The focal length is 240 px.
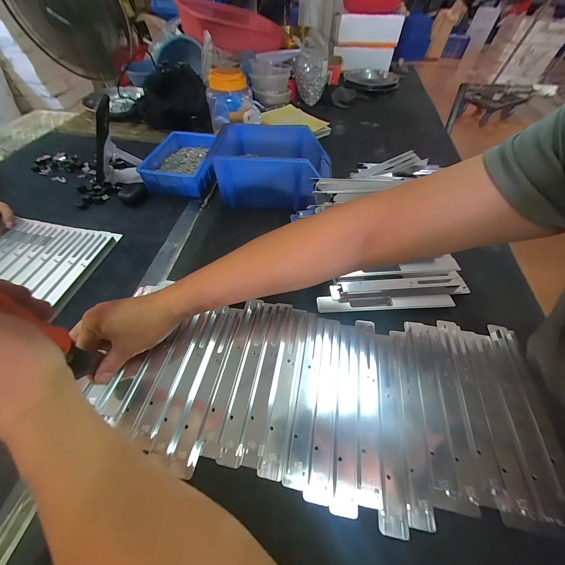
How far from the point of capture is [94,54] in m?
0.950

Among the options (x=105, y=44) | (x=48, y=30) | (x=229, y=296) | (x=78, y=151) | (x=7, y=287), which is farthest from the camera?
(x=105, y=44)

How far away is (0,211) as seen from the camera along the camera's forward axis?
447 mm

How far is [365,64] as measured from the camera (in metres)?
0.977

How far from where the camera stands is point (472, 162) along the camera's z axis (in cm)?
21.3

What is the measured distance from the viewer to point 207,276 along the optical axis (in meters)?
0.294

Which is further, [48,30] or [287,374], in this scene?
[48,30]

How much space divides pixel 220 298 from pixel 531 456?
40.7 centimetres

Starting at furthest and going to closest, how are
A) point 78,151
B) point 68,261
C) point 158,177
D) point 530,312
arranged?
point 78,151 > point 158,177 > point 68,261 > point 530,312

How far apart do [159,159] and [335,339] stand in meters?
0.583

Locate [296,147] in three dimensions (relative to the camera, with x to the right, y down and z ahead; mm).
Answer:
(31, -309, 549)

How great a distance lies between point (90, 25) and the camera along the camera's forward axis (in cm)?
88.0

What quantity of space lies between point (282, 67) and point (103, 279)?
2.625ft

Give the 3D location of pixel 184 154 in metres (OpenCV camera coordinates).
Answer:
(-0.249, -0.324, 0.608)

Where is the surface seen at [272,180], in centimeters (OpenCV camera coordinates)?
(-2.0, -19.9, 46.8)

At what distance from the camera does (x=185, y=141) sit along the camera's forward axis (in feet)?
2.004

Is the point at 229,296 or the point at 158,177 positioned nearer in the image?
the point at 229,296

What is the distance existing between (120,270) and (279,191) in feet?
1.084

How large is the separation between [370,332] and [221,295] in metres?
0.221

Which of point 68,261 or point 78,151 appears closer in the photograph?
point 68,261

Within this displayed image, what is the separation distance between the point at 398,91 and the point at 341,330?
1.007 meters

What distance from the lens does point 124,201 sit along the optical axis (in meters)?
0.515

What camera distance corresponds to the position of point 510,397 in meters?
0.312
